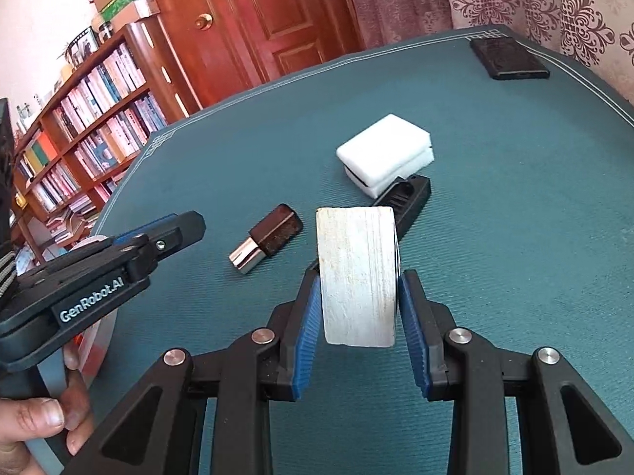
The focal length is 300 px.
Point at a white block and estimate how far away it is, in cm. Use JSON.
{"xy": [356, 240], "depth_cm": 11.1}
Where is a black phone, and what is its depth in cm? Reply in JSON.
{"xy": [505, 58], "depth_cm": 32.9}
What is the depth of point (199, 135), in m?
0.44
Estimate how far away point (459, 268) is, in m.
0.17
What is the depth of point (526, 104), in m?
0.26
